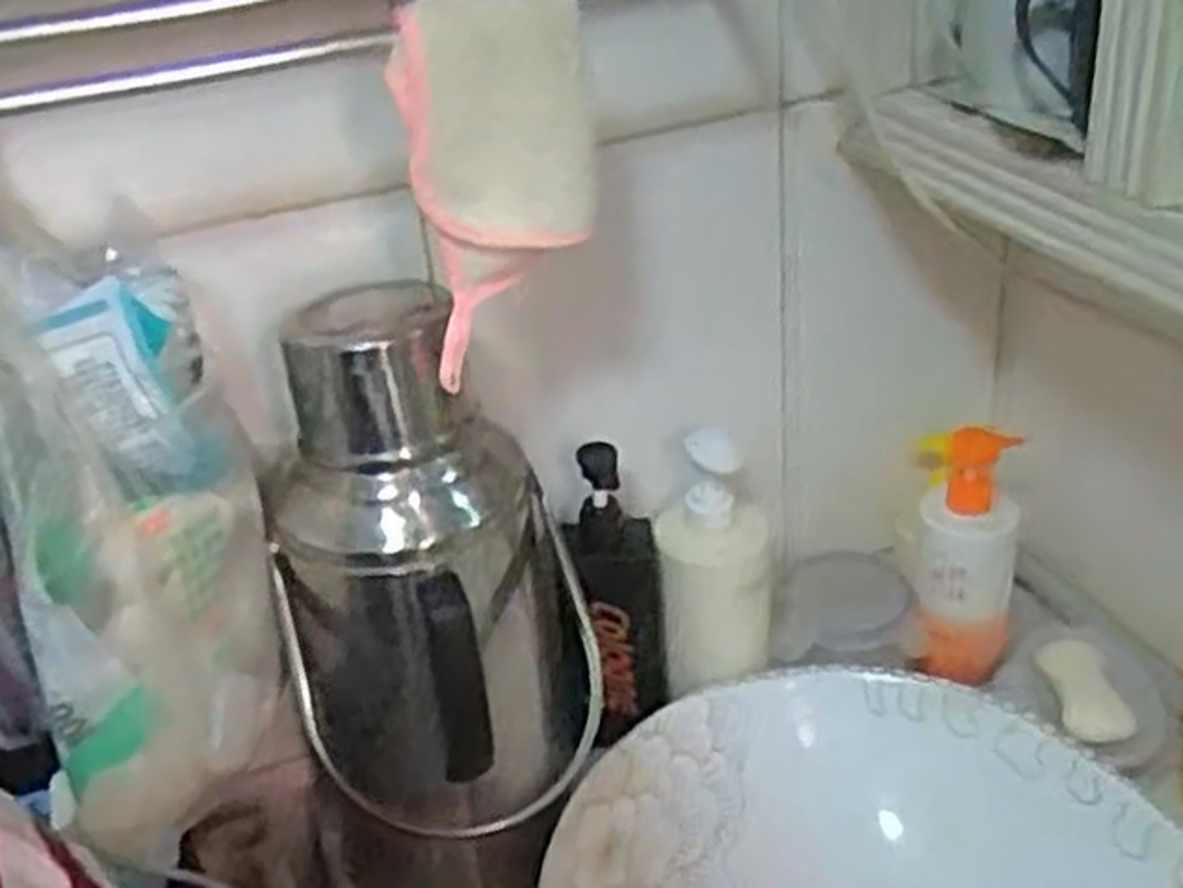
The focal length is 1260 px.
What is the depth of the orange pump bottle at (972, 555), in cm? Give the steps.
Endpoints: (971, 425), (958, 684)
True size ≈ 19.5 cm
Apparent size = sqrt((971 - 958)^2 + (684 - 425)^2) = 259 px
Depth = focal length * true size / apparent size = 1260 * 19.5 / 259 = 94.9 cm
